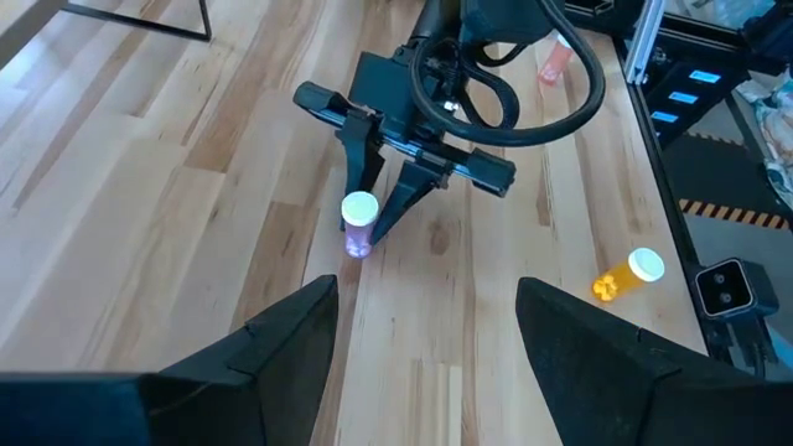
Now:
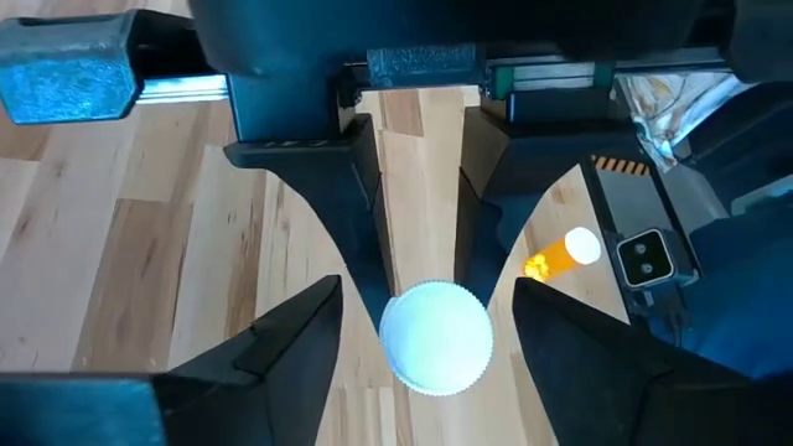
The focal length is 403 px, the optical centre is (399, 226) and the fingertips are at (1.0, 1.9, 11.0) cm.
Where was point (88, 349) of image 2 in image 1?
[245, 302]
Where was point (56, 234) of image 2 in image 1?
[231, 223]
